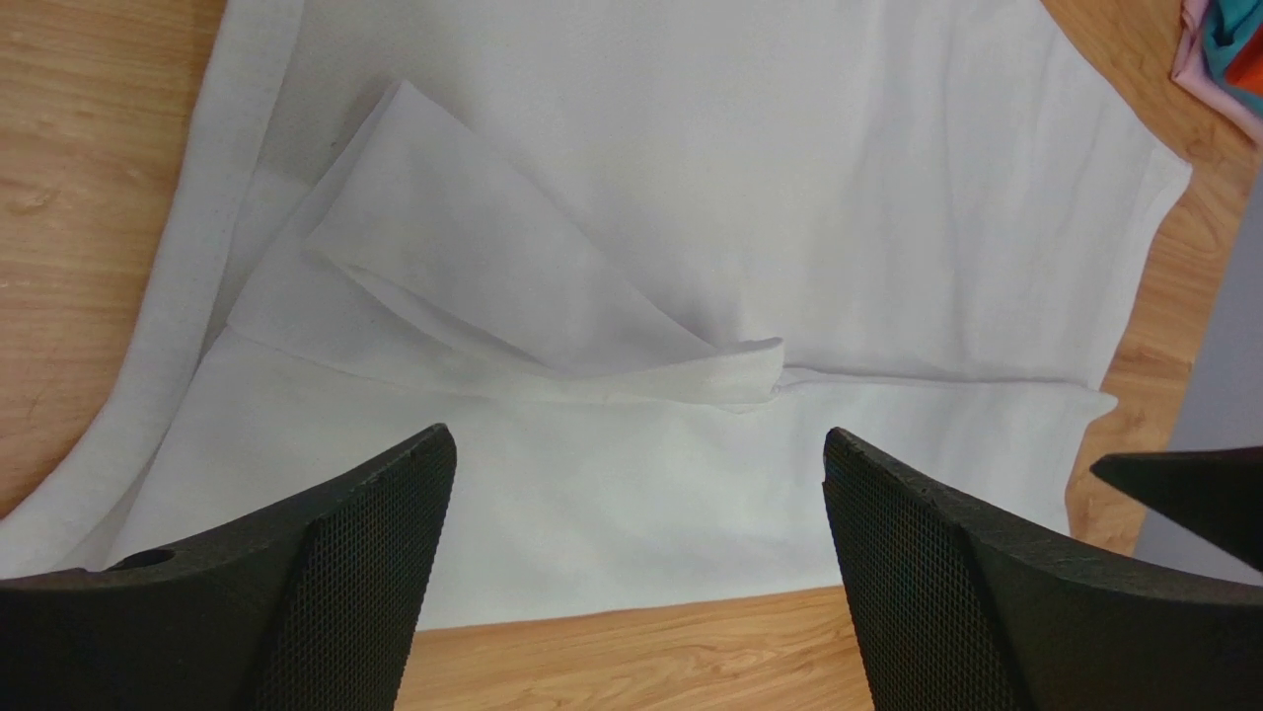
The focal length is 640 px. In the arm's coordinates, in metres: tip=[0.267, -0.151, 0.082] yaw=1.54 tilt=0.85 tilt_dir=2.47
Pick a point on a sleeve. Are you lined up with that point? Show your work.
Sleeve: pixel (488, 281)
Going straight down, the gripper lands at: (509, 375)
Offset right in the image ≈ -0.006 m
Offset up in the image ≈ 0.031 m
Image right, in the arm's axes = (cos(yaw), sin(yaw)) = (cos(1.54), sin(1.54)) = (0.031, 1.000)
Image up, in the arm's axes = (-sin(yaw), cos(yaw)) = (-1.000, 0.031)
Move = offset right × image right + offset up × image up = -0.006 × (0.031, 1.000) + 0.031 × (-1.000, 0.031) = (-0.031, -0.005) m
Goal = tip + move = (0.267, -0.151) + (-0.031, -0.005) = (0.236, -0.156) m
Length of the move = √((-0.031)² + (-0.005)²) = 0.031 m
Lined up (within 0.02 m)? 0.031 ≥ 0.02, so no
